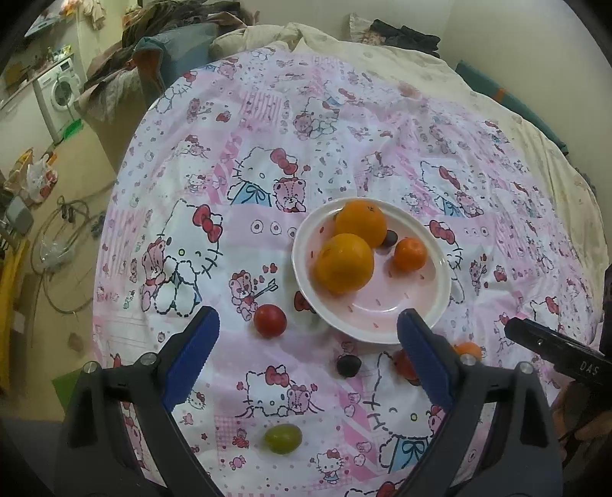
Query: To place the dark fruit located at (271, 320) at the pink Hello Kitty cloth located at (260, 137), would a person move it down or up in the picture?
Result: up
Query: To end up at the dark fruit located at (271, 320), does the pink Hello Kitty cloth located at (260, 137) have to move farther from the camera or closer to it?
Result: closer
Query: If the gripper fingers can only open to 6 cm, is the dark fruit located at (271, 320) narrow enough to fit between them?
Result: Yes.
